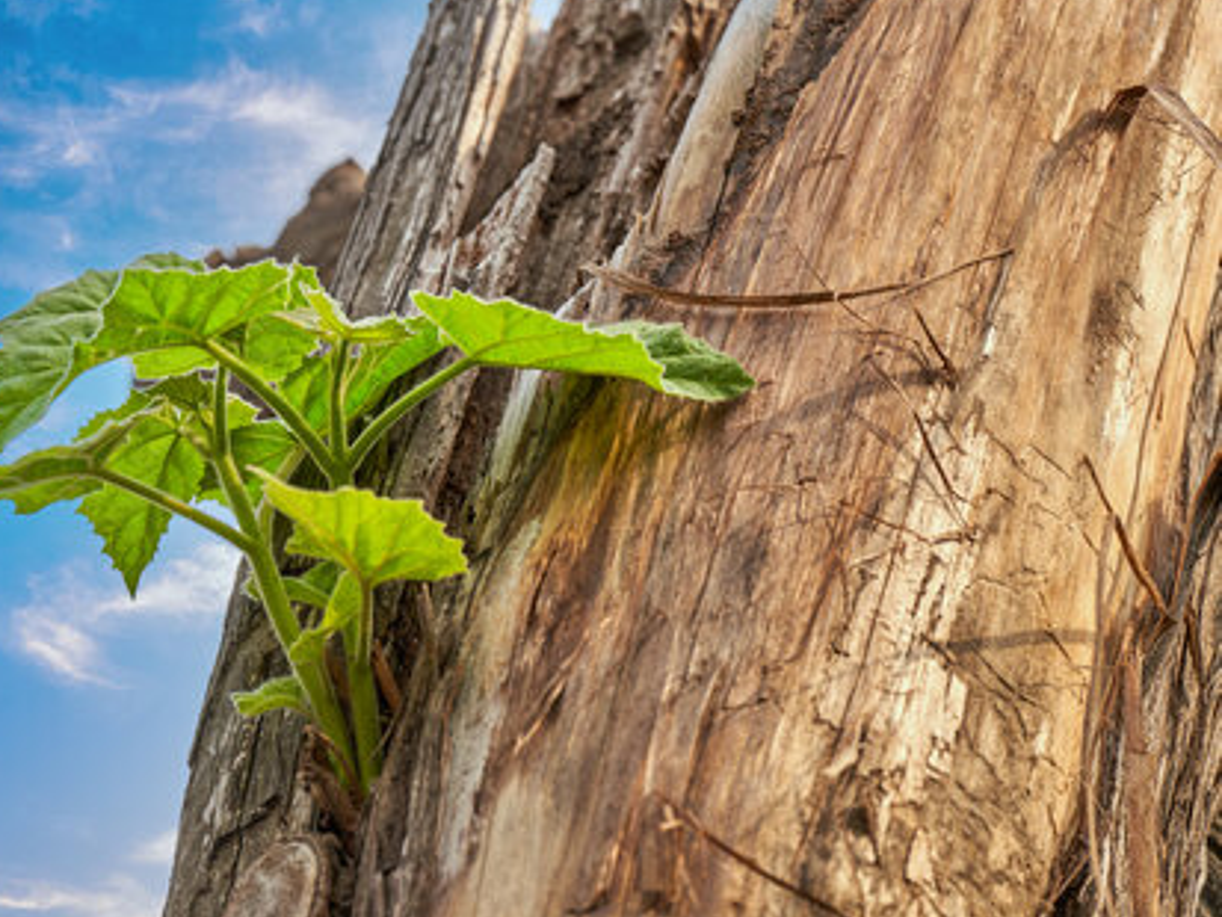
Compute the real length of the green leaf at pixel (584, 347). (in cm) Round it. Use a full sentence. -> The true length of the green leaf at pixel (584, 347), not its pixel size, is 8 centimetres.
Give the true size of the plant stem at pixel (276, 590) along its longest axis. (in cm) Round it. Use a full sentence. -> From one end to the other, the plant stem at pixel (276, 590) is roughly 10 centimetres.
